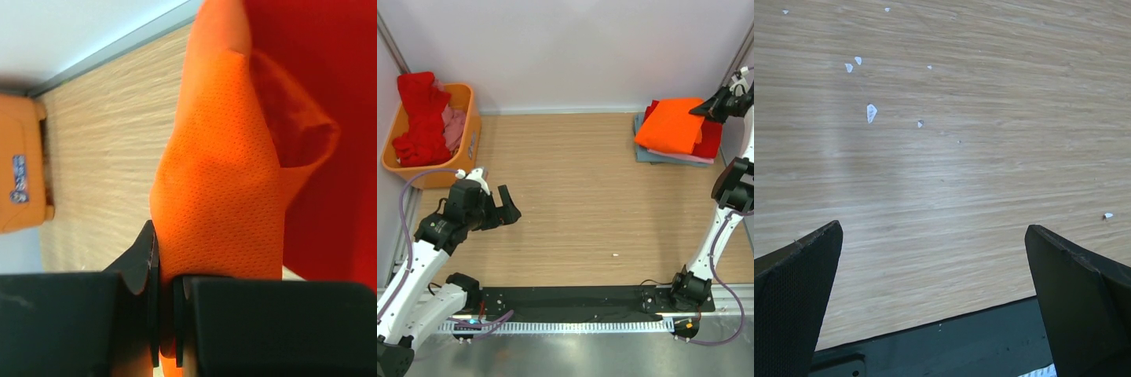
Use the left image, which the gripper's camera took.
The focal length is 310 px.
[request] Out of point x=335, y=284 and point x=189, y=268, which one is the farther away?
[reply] Point x=189, y=268.
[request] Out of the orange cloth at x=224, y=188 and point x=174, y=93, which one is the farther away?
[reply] Point x=174, y=93.
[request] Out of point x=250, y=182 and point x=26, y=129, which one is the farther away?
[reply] Point x=26, y=129.
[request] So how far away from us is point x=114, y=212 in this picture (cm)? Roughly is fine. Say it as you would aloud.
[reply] Fifty-nine centimetres.
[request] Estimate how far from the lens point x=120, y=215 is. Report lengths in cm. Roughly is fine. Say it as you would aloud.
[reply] Fifty-seven centimetres.
